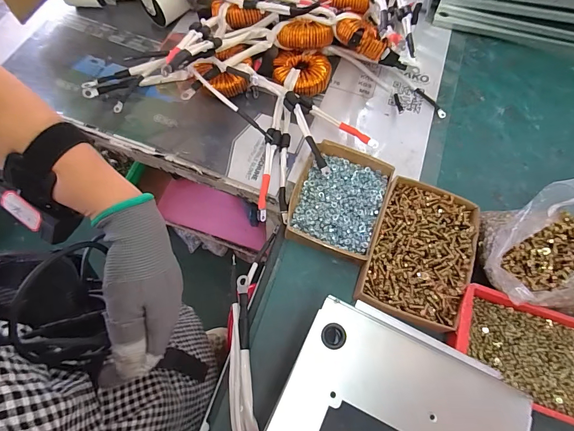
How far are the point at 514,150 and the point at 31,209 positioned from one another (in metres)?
0.742

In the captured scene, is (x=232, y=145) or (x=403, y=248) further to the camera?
(x=232, y=145)

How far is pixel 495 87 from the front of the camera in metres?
0.677

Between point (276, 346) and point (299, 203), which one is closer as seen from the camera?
point (276, 346)

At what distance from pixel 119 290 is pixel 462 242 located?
47.0cm

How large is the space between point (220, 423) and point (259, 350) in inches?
4.02

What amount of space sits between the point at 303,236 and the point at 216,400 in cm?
26.1

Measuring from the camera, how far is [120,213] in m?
0.260

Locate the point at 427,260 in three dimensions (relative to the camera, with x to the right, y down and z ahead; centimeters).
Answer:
(20.9, 6.7, 49.7)

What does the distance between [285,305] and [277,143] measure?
0.266 metres

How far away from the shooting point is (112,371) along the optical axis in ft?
0.943

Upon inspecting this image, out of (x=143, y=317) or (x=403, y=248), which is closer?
(x=143, y=317)

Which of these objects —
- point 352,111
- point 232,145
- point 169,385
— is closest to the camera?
point 169,385

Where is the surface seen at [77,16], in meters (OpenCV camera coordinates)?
(-0.451, -0.429, 0.717)

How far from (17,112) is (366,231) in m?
0.443

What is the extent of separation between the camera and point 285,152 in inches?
22.82

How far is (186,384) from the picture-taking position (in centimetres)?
46.1

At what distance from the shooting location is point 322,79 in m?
0.626

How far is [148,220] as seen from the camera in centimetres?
27.1

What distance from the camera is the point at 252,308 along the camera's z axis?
50.5 cm

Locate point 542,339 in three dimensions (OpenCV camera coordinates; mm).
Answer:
(355, 173, 461)

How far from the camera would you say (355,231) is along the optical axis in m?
0.532

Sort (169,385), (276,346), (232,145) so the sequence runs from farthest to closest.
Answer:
(232,145)
(276,346)
(169,385)
